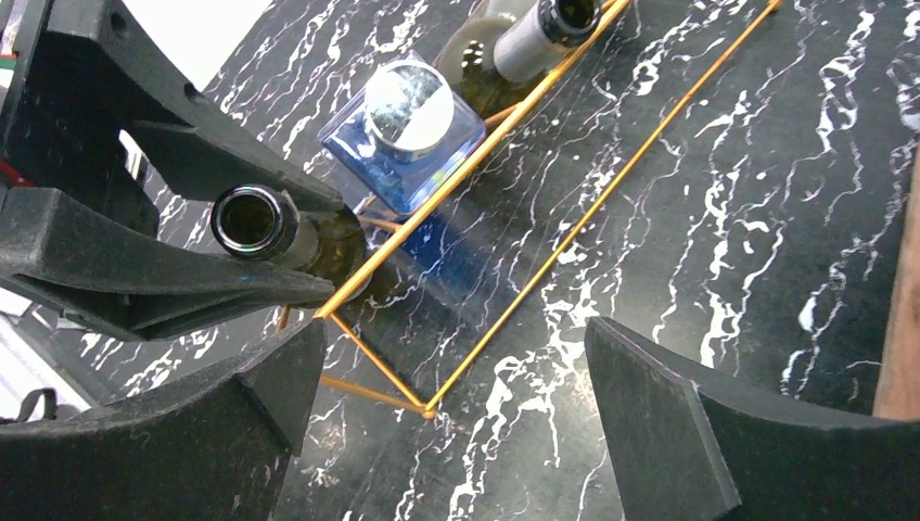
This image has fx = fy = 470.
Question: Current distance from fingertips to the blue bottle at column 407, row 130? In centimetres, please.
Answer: 7.6 centimetres.

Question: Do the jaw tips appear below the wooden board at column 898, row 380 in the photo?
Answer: Nope.

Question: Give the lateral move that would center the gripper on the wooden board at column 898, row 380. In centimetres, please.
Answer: Right by 29.4 centimetres.

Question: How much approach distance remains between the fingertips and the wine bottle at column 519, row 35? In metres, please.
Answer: 0.159 metres.

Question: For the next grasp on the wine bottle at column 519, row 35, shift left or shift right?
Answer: Right.

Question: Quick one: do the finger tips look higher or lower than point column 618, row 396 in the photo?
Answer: Higher.

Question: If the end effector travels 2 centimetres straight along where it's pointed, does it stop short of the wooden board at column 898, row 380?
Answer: Yep.

